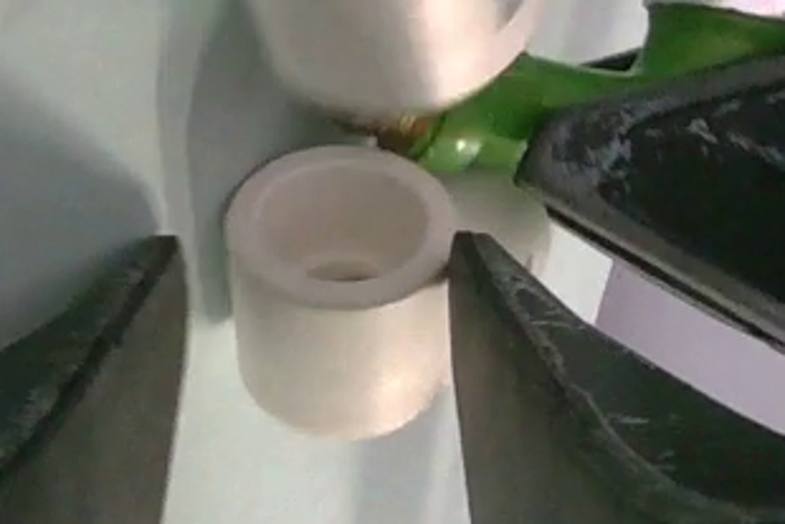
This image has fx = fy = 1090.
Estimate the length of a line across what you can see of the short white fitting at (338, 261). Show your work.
True size ≈ 4.4 cm
Edges: (328, 436), (345, 148)
Size in pixels = √((345 − 328)² + (436 − 148)²) = 289 px
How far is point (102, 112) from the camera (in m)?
0.122
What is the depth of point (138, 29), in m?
0.122
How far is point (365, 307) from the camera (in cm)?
14.4
